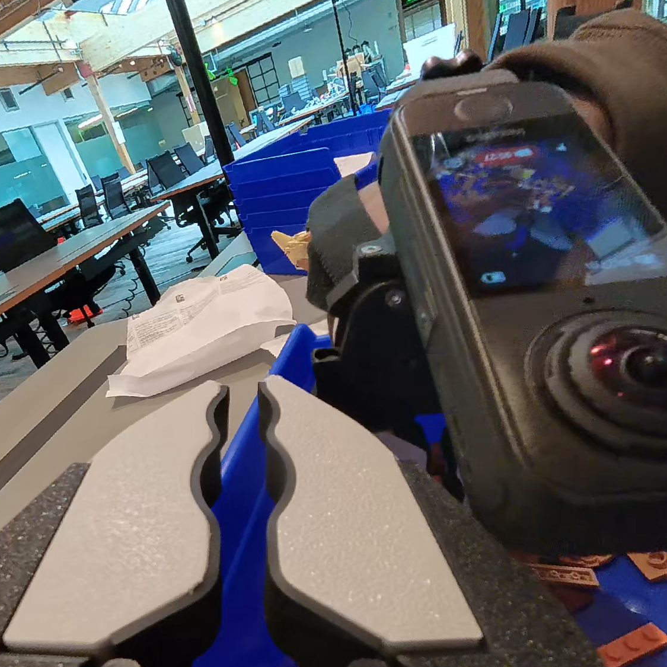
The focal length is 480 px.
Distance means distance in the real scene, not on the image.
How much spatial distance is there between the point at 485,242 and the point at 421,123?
4.2 centimetres

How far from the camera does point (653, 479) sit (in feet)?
0.236

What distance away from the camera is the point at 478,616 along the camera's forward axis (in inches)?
2.55

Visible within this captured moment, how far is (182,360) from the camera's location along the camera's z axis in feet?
1.549

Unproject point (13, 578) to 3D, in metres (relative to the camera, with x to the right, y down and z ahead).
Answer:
(-0.047, 0.036, 0.058)

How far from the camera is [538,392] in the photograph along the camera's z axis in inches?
3.18

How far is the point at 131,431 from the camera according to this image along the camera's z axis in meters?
0.096

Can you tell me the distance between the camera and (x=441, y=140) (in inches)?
4.94

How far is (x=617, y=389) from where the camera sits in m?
0.079

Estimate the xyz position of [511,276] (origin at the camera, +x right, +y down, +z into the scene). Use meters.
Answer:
(0.031, -0.009, 0.098)

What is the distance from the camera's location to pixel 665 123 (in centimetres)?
21.3

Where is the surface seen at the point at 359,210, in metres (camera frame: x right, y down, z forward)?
(0.007, -0.045, 0.203)

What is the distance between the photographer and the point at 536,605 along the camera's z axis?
0.068 metres
